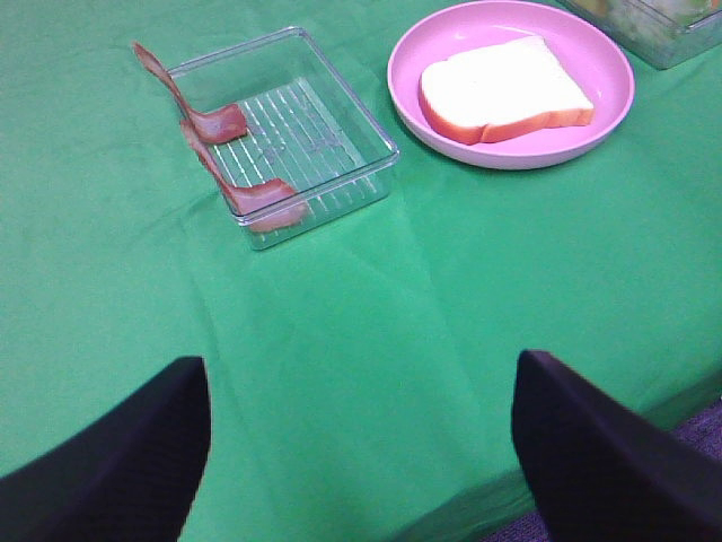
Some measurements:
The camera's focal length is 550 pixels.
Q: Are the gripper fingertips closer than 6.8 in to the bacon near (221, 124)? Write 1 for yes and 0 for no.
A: 0
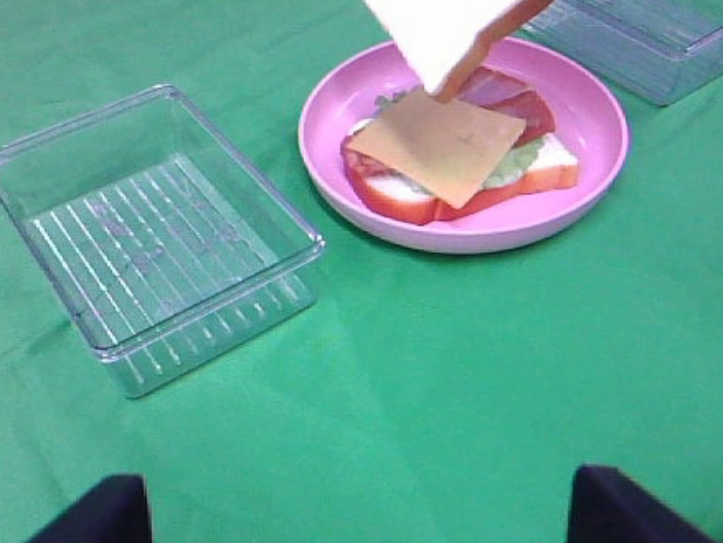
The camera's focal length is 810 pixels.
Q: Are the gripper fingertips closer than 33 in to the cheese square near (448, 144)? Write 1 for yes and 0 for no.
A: 1
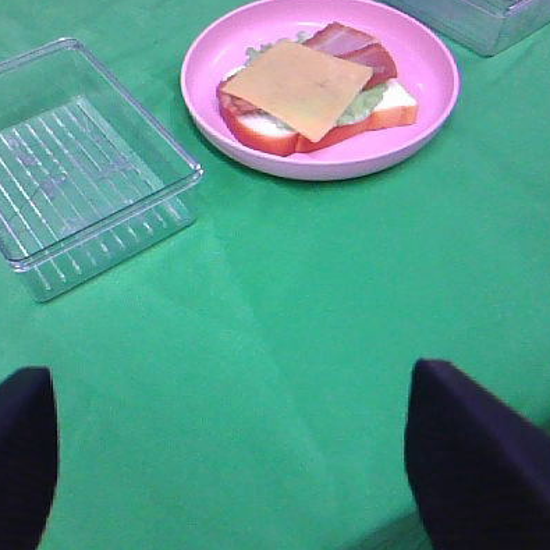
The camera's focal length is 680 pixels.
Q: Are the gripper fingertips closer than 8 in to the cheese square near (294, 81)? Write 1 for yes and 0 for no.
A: 0
